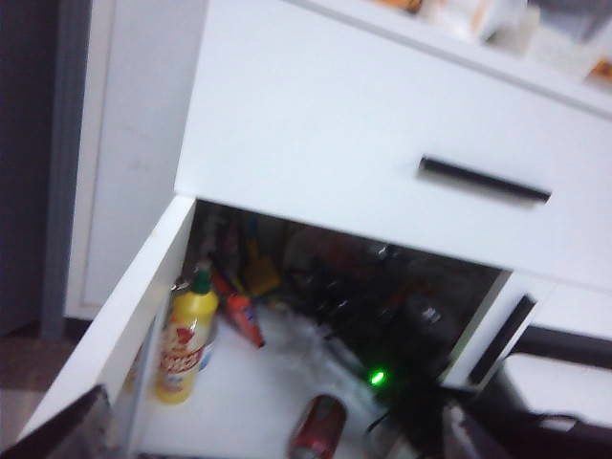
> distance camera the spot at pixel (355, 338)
Close to 50.6 cm.
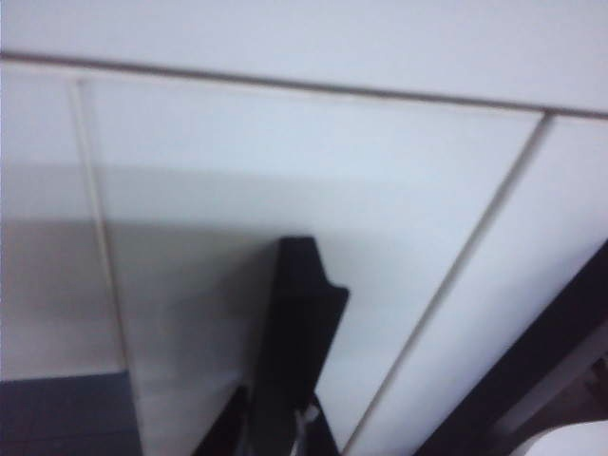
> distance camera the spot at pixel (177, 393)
Close to 9.6 cm.
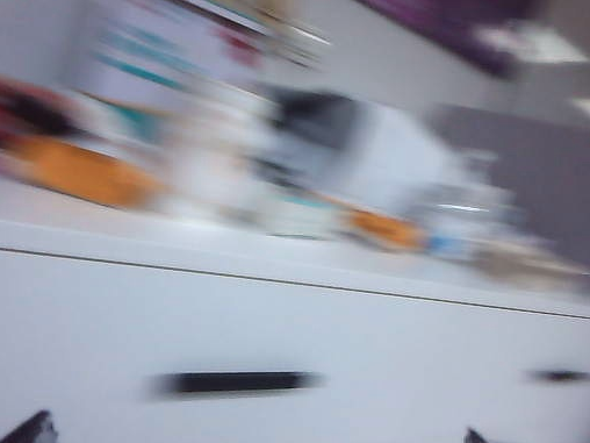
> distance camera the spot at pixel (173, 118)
Close to 45.8 cm.
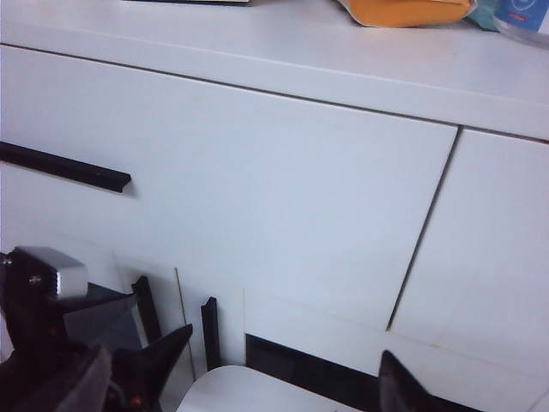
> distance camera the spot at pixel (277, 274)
Close to 32.6 cm.
